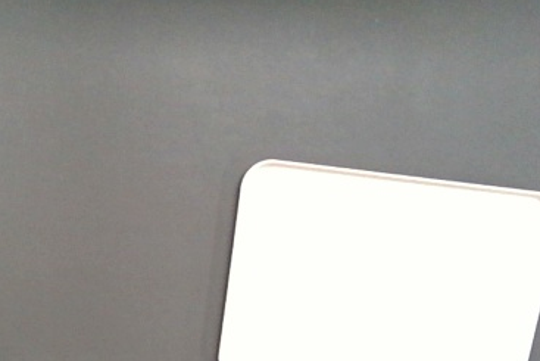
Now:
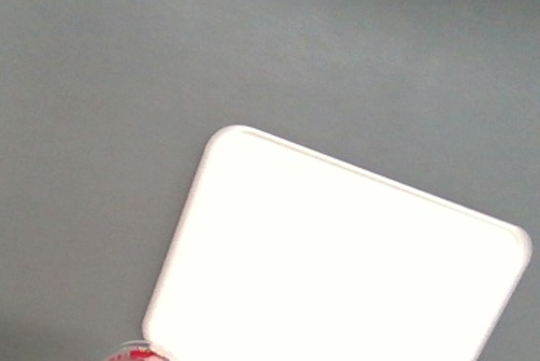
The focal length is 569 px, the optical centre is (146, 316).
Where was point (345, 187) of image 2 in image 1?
[371, 193]
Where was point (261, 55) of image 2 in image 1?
[267, 96]
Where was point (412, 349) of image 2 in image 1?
[475, 328]
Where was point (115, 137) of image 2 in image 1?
[154, 196]
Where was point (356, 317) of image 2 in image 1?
[413, 309]
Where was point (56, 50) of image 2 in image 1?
[89, 134]
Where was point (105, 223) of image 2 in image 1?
[161, 274]
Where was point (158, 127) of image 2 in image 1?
[190, 179]
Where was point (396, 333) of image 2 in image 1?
[455, 316]
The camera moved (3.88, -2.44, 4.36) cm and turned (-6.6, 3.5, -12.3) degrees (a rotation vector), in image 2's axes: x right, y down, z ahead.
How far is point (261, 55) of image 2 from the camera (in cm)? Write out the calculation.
In image 1: (267, 96)
Lens distortion: small
Without the rotation = (267, 96) rotated by (6.6, -3.5, 12.3) degrees = (289, 50)
Parallax in x = 289 - 261 = 28 px
Pixels from centre = 289 - 146 = 143 px
Depth = (focal length × move right - pixels from centre × move ahead) / parallax = (569 × 3.88 - 143 × 4.36) / 28 = (2207.72 - 623.48) / 28 = 1584.24 / 28 = 56.6 cm
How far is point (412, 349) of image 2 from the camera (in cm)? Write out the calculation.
In image 1: (475, 328)
Lens distortion: small
Without the rotation = (475, 328) rotated by (6.6, -3.5, 12.3) degrees = (427, 327)
Parallax in y = 327 - 349 = -22 px
Pixels from centre = 327 - 316 = 11 px
Depth = (focal length × move down - pixels from centre × move ahead) / parallax = (569 × (-2.44) - 11 × 4.36) / (-22) = (-1388.36 - 47.96) / (-22) = -1436.32 / (-22) = 65.3 cm
